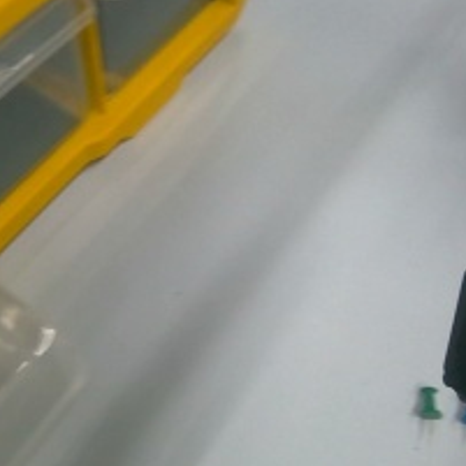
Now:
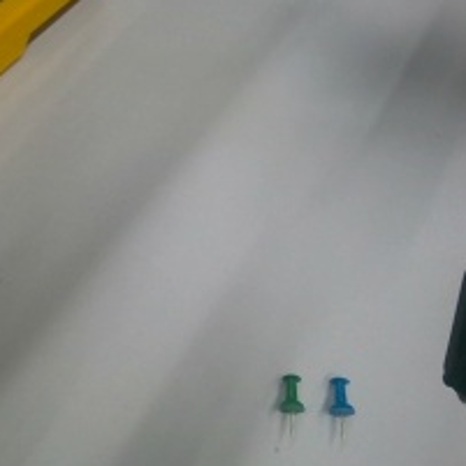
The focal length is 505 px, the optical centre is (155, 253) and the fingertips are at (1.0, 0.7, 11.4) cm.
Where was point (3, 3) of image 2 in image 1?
[168, 47]
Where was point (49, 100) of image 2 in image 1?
[205, 133]
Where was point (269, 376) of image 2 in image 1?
[407, 386]
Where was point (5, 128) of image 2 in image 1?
[170, 157]
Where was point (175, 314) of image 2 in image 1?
[325, 328]
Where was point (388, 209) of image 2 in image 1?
out of view
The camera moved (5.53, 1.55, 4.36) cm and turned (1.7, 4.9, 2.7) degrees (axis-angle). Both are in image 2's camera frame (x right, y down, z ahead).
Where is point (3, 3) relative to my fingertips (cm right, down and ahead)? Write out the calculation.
In image 1: (168, 47)
Lens distortion: small
With the camera's turn undone = (168, 47) rotated by (-1.7, -4.9, -2.7) degrees = (116, 64)
Parallax in x = 116 − 3 = 113 px
Pixels from centre = 116 − 155 = -39 px
Depth = (focal length × move right − pixels from centre × move ahead) ÷ parallax = (505 × 5.53 − (-39) × 4.36) ÷ 113 = (2792.65 − (-170.04)) ÷ 113 = 2962.69 ÷ 113 = 26.2 cm
Right of the camera ≈ -8.0 cm
Down from the camera ≈ -13.1 cm
Offset = (right, down, depth) − fingertips = (-8.0, -13.1, 26.2) − (1.0, 0.7, 11.4) = (-9.0, -13.8, 14.8) cm
Between the fingers? no
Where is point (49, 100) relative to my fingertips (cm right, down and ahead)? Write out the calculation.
In image 1: (205, 133)
Lens distortion: small
With the camera's turn undone = (205, 133) rotated by (-1.7, -4.9, -2.7) degrees = (156, 148)
Parallax in x = 156 − 49 = 107 px
Pixels from centre = 156 − 155 = 1 px
Depth = (focal length × move right − pixels from centre × move ahead) ÷ parallax = (505 × 5.53 − 1 × 4.36) ÷ 107 = (2792.65 − 4.36) ÷ 107 = 2788.29 ÷ 107 = 26.1 cm
Right of the camera = (x − centre x) × depth ÷ focal length = (49 − 155) × 26.1 ÷ 505 = -5.5 cm
Down from the camera = (y − centre y) × depth ÷ focal length = (100 − 253) × 26.1 ÷ 505 = -7.9 cm
Offset = (right, down, depth) − fingertips = (-5.5, -7.9, 26.1) − (1.0, 0.7, 11.4) = (-6.5, -8.6, 14.7) cm
Between the fingers? no
